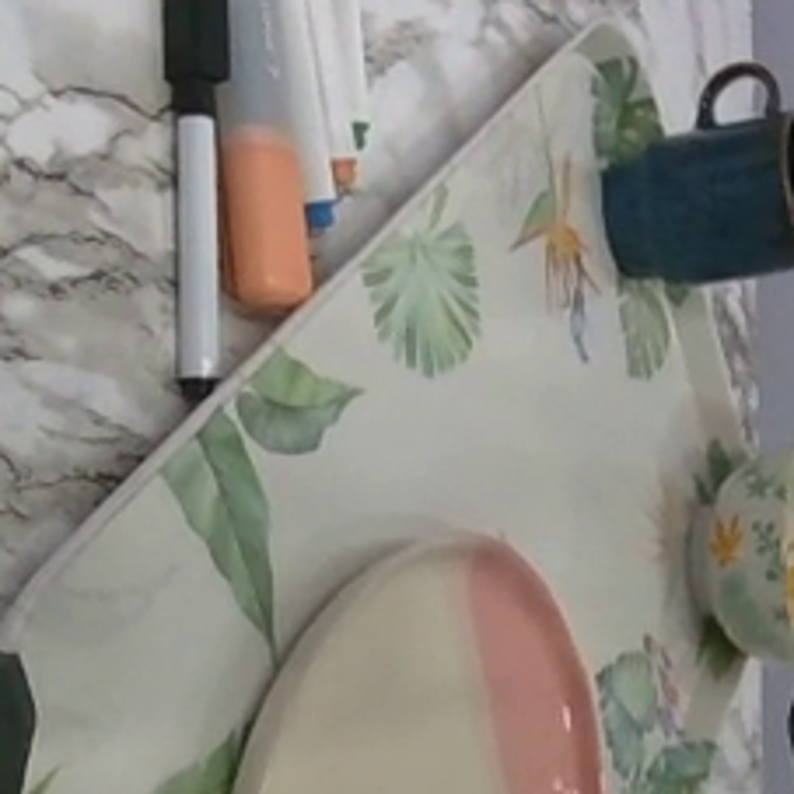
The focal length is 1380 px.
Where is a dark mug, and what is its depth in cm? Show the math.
Position in the image: (718, 204)
Edges: (699, 113), (727, 279)
Span in pixels = √((727 - 699)² + (279 - 113)²) = 168 px
True span ≈ 7.3 cm
Depth = focal length × true span / span in pixels = 1380 × 7.3 / 168 = 60.0 cm
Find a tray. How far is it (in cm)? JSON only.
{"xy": [477, 386], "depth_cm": 47.0}
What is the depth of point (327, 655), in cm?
37.1
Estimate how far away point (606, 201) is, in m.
0.57
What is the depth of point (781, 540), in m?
0.60
